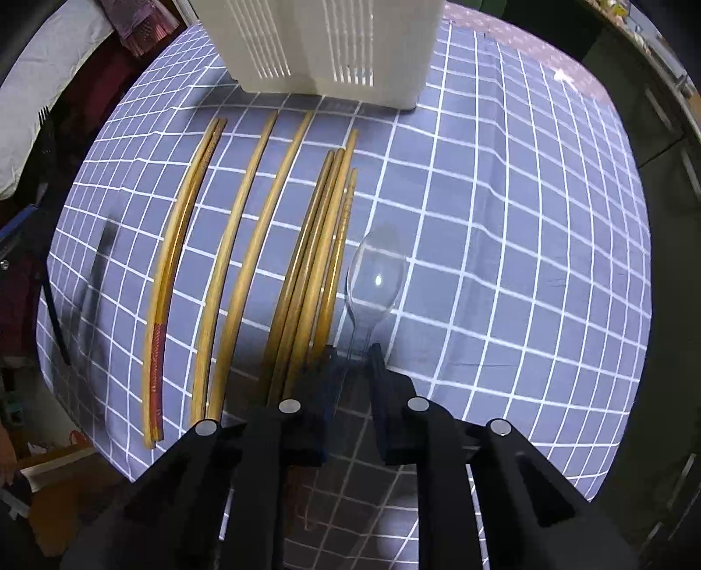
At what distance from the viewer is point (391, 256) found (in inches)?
5.32

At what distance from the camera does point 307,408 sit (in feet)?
0.244

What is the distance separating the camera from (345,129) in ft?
0.477

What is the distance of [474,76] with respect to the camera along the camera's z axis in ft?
0.485

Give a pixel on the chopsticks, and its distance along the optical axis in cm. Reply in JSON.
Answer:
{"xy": [307, 263], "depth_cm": 13.5}

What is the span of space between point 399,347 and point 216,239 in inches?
4.63

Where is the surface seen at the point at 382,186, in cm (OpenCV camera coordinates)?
(1.9, -5.7, 14.0)

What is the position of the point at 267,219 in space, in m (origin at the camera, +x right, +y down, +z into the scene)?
(-0.044, -0.039, 0.140)

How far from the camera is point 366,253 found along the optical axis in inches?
5.35

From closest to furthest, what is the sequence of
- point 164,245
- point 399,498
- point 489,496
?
1. point 489,496
2. point 399,498
3. point 164,245

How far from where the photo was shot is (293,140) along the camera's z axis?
0.479 ft

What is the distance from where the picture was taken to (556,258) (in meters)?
0.130

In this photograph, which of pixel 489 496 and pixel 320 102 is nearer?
pixel 489 496

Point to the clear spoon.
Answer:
(375, 276)

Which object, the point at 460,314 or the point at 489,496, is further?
the point at 460,314

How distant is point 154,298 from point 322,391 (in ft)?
0.418

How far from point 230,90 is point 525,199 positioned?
231mm

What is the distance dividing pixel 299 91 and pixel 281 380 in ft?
0.604

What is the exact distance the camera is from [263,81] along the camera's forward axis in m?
0.140
